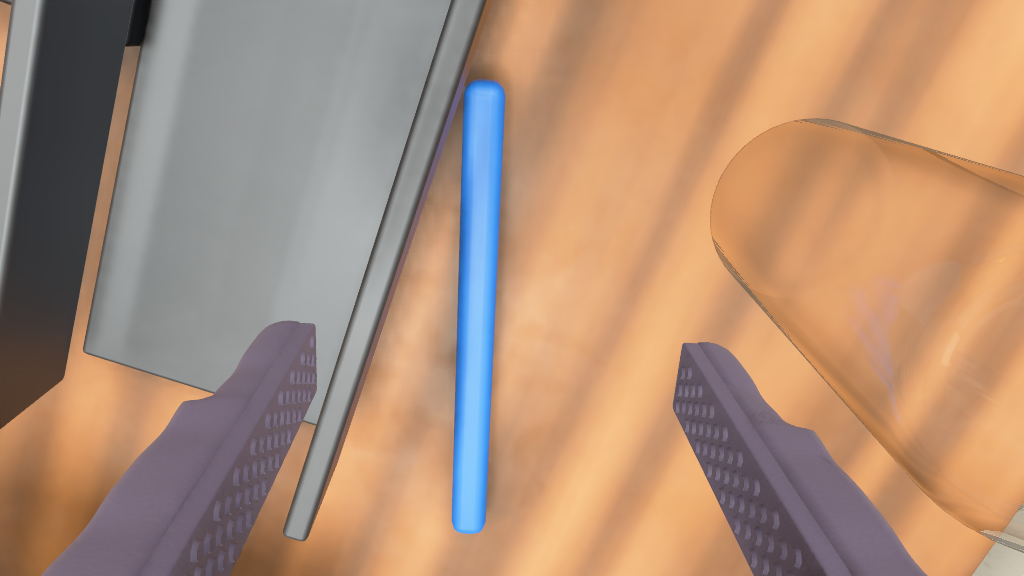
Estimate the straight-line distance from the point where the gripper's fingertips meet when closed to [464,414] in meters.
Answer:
0.120

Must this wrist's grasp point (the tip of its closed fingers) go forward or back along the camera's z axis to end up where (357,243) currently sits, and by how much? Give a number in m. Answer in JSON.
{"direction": "forward", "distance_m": 0.093}

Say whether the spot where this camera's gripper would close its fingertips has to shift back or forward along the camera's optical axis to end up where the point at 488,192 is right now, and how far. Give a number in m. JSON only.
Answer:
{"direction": "forward", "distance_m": 0.086}

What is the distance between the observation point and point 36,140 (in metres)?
0.191

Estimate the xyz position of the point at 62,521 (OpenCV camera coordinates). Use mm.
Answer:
(-191, 99, 315)

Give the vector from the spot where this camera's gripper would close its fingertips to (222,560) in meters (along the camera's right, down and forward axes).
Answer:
(-0.038, 0.021, -0.062)

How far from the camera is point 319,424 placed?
0.700ft

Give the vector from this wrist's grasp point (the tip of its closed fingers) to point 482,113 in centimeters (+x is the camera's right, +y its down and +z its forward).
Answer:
(-0.7, -7.5, 7.7)

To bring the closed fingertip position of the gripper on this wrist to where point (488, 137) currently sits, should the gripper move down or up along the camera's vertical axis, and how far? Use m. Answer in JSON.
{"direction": "up", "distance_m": 0.068}

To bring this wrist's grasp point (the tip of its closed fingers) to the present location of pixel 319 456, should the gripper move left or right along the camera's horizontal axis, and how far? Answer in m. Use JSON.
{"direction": "left", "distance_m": 0.053}

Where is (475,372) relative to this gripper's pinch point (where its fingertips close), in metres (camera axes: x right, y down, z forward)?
(-0.011, 0.014, 0.109)

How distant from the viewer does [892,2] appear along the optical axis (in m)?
0.246

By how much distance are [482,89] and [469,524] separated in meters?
0.170

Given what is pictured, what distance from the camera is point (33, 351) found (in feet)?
0.749

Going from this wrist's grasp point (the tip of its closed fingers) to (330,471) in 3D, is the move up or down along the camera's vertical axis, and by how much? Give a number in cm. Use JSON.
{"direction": "down", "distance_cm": 3.8}

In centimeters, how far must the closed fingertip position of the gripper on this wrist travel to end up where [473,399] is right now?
11.6

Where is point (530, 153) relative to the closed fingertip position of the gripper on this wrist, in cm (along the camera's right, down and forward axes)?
(1.0, -6.5, 9.6)

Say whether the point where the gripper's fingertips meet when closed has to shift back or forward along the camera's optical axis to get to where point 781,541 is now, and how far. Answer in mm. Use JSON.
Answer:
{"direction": "back", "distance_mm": 59}
